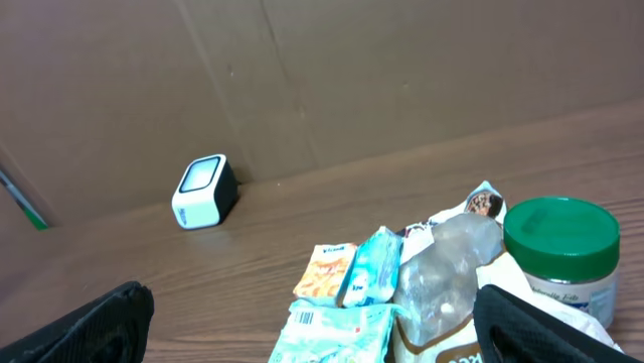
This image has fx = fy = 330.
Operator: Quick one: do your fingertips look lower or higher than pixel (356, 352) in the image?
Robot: Higher
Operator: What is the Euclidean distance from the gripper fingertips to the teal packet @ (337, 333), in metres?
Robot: 0.203 metres
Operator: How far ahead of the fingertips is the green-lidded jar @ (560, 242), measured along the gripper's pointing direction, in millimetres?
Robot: 104 millimetres
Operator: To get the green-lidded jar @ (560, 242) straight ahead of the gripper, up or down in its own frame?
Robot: Down
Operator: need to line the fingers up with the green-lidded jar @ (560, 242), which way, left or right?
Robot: Right
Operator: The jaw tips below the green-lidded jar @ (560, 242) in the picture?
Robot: Yes
